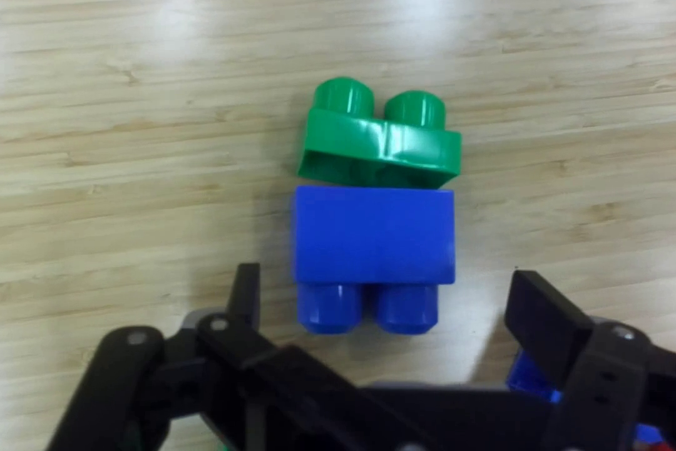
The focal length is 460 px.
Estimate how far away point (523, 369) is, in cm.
20.2
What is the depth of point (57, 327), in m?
0.19
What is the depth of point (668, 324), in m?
0.22
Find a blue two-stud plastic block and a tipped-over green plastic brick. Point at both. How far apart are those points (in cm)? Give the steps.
Blue two-stud plastic block: at (372, 238), depth: about 17.6 cm
Tipped-over green plastic brick: at (397, 151), depth: about 17.8 cm
Gap in the image plane: about 3.5 cm
Depth gap = 17.8 - 17.6 = 0.2 cm
Distance = sqrt(gap in the image plane^2 + depth gap^2) = sqrt(3.5^2 + 0.2^2) = 3.5 cm
